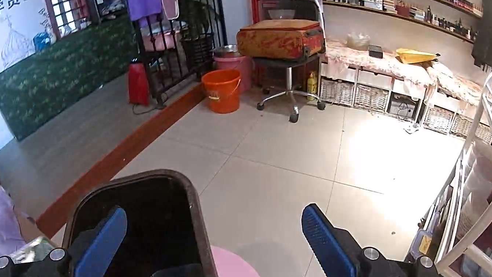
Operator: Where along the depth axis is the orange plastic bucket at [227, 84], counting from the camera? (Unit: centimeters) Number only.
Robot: 153
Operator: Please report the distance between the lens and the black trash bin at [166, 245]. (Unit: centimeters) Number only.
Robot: 42
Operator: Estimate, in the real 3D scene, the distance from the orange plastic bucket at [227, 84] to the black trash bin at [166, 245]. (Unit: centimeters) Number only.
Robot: 129
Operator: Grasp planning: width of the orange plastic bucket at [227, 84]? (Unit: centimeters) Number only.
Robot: 24
